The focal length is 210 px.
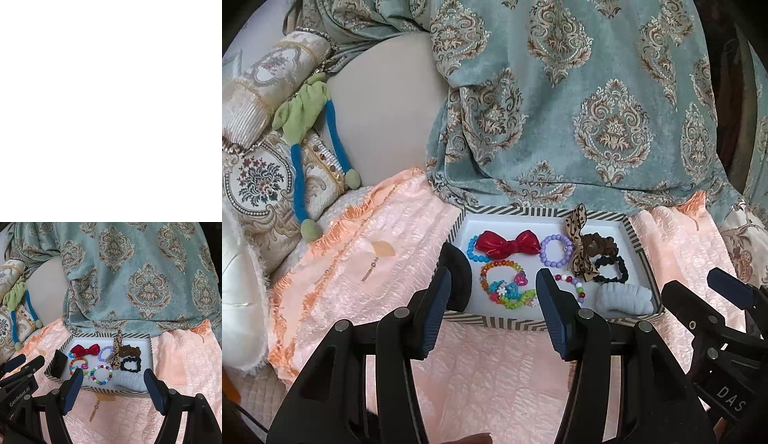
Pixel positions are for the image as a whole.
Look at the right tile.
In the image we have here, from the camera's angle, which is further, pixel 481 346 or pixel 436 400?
pixel 481 346

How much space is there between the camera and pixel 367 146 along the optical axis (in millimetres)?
597

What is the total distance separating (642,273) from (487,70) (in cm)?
51.8

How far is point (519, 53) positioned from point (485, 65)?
0.086 metres

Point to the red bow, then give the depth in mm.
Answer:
(508,243), 345 mm

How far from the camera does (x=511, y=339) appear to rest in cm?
23.8

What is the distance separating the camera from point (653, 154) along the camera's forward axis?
0.390 metres

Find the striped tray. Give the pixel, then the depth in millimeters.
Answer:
[549,212], 392 millimeters

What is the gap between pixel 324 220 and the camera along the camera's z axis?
50.2cm

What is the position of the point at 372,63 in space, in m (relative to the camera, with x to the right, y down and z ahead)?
(-0.382, -0.515, 0.442)

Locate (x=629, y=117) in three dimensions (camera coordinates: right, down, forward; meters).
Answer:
(0.333, -0.258, 0.381)

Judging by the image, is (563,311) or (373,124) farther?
(373,124)

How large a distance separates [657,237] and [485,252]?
342 millimetres

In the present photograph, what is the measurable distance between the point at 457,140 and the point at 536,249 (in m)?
0.310

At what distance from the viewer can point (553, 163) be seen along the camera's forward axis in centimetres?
46.7

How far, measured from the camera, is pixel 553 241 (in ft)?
1.214

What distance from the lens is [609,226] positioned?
383 mm

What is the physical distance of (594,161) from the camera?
1.439 ft

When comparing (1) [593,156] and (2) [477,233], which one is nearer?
(2) [477,233]
